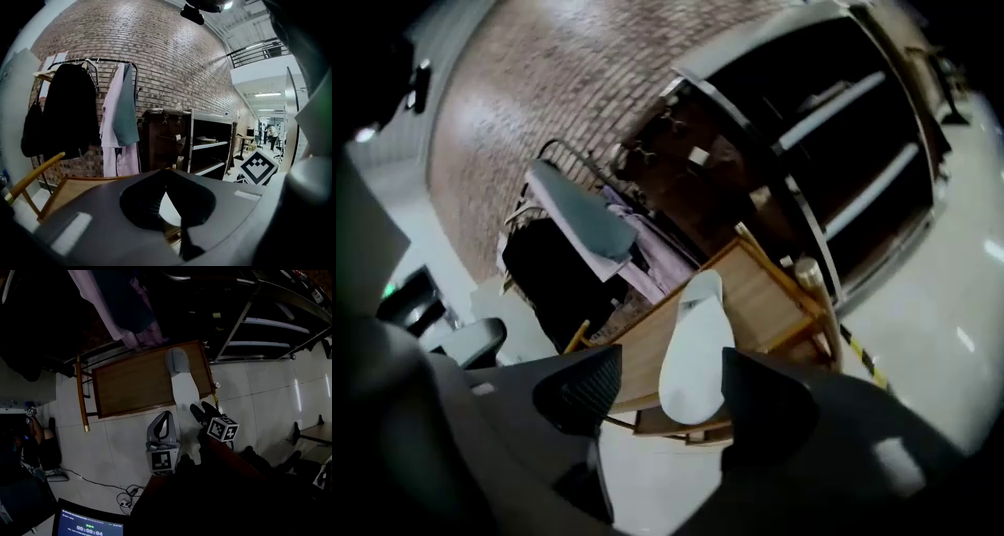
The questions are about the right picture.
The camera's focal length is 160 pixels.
(1) What is the Euclidean distance between the point at (600, 270) and the point at (611, 271)? Report lengths in cm. Number only.
Solution: 3.4
(2) What is the Euclidean distance between the point at (812, 272) and the point at (745, 231)? Report lengths in cm. Number only.
Solution: 22.8
(3) What is the Euclidean distance between the point at (747, 260) and the point at (808, 281)? Report lengths in cm. Number only.
Solution: 17.4
